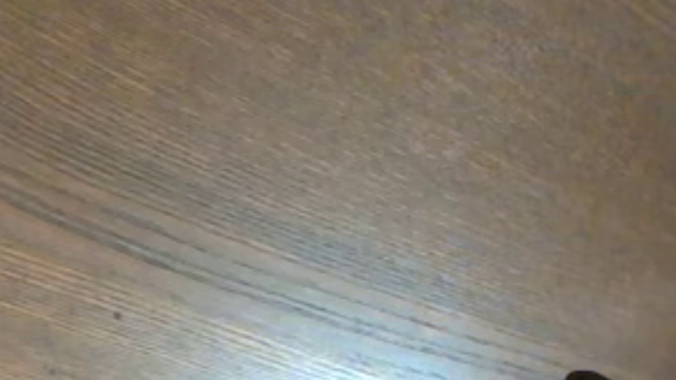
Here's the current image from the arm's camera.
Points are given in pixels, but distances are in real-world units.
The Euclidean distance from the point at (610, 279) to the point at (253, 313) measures 16 centimeters.
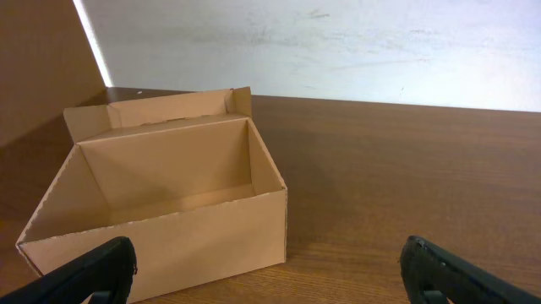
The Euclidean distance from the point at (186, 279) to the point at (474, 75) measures 61 centimeters.
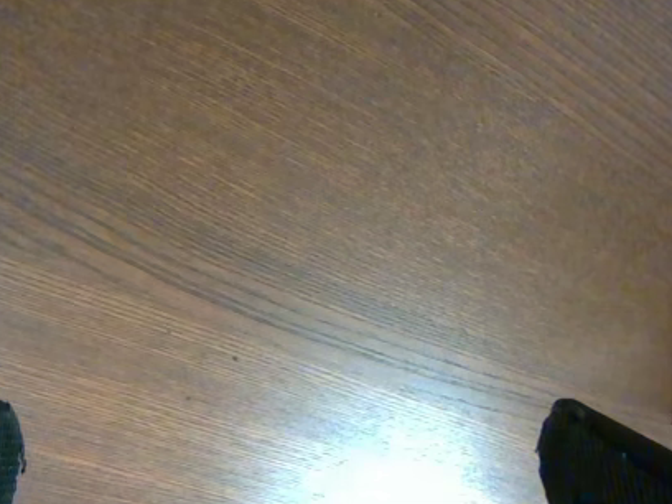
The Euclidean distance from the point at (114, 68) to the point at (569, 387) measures 32 centimeters.
